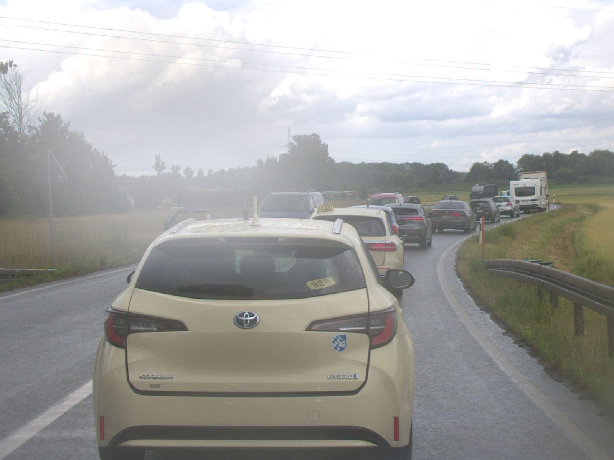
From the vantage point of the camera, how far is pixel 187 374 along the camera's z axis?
6416 mm

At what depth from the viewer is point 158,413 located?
21.0 ft

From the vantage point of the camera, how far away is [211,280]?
286 inches

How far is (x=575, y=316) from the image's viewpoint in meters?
16.1

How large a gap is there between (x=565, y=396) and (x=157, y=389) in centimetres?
556

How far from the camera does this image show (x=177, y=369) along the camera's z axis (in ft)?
21.1

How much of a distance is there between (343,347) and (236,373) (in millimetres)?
539

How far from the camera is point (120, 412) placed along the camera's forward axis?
6431mm

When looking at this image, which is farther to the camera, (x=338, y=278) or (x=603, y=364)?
(x=603, y=364)

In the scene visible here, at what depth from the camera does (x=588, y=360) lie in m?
12.6

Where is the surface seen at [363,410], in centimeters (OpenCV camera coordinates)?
(27, 87, 637)

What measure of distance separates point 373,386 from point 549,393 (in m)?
4.86

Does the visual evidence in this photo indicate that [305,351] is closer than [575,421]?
Yes

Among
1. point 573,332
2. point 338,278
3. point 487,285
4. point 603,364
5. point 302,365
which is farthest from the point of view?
point 487,285

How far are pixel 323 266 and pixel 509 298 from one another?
13112 mm

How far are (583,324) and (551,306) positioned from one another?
2878 millimetres

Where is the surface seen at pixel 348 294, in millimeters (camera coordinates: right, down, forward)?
(209, 326, 6658)

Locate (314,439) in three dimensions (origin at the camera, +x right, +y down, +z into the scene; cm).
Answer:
(4, 101, 636)

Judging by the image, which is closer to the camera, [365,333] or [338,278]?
[365,333]

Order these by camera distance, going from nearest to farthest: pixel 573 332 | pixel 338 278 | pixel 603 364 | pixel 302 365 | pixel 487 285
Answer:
pixel 302 365, pixel 338 278, pixel 603 364, pixel 573 332, pixel 487 285

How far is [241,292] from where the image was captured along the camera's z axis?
722 cm

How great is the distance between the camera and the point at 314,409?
6346 mm

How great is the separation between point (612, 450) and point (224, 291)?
3008 mm
